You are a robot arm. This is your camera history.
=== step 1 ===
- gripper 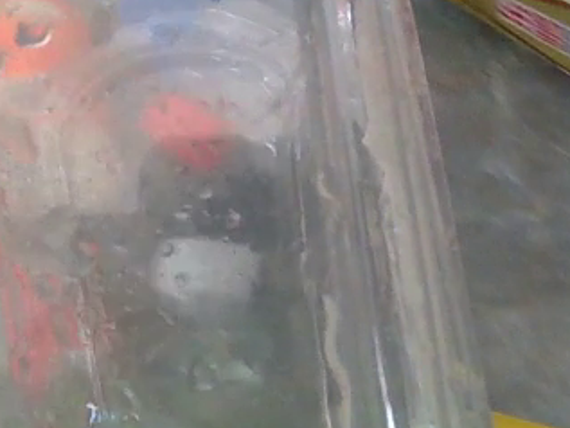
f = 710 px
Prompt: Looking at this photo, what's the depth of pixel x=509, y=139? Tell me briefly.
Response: Its depth is about 25.6 cm.

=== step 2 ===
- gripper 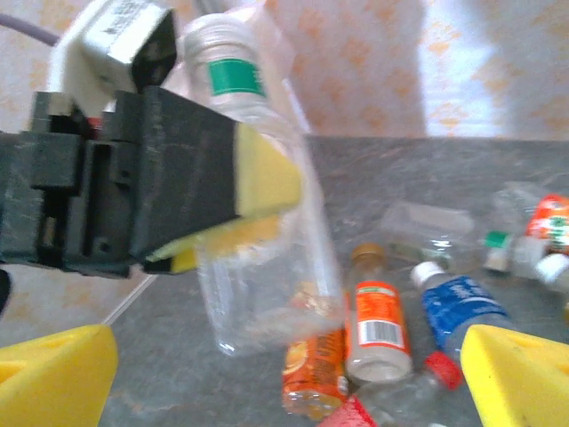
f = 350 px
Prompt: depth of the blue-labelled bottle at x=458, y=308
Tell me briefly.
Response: I'd estimate 29.6 cm.

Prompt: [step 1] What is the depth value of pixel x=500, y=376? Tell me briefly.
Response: Pixel x=500, y=376 sits about 22.9 cm away.

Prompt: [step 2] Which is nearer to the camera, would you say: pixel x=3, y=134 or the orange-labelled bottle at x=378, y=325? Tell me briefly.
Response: Closer: pixel x=3, y=134

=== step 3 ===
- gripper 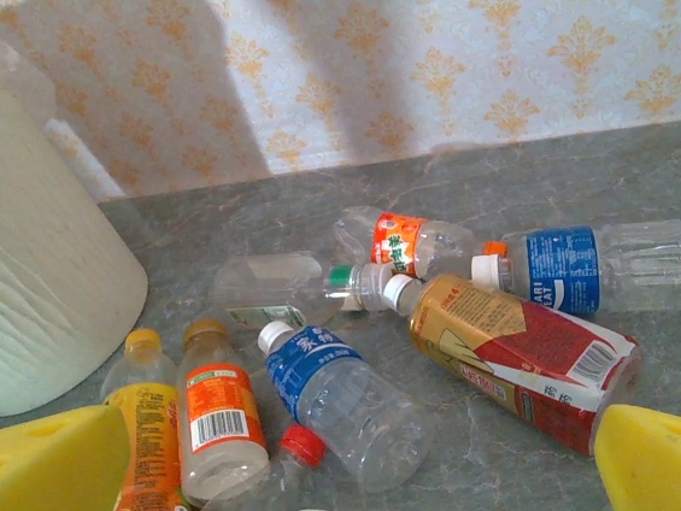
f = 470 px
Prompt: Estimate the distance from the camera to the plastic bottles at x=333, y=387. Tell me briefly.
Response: Close to 31.1 cm.

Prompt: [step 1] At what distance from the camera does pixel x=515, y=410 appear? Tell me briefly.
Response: I'd estimate 22.4 cm.

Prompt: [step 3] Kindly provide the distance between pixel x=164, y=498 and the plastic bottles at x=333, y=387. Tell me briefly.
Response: Looks like 13.0 cm.

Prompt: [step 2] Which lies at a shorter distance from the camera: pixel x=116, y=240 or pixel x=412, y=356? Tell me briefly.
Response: Going with pixel x=116, y=240.

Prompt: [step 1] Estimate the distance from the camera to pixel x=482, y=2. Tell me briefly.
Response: Estimated at 24.4 cm.

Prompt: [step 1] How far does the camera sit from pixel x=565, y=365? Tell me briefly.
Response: The camera is 22.4 cm from pixel x=565, y=365.

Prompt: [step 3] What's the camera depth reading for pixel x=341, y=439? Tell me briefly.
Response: 29.1 cm, roughly.

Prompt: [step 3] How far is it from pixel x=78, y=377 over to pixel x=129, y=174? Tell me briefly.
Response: My estimate is 35.7 cm.

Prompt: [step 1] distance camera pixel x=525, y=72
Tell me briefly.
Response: Close to 26.4 cm.

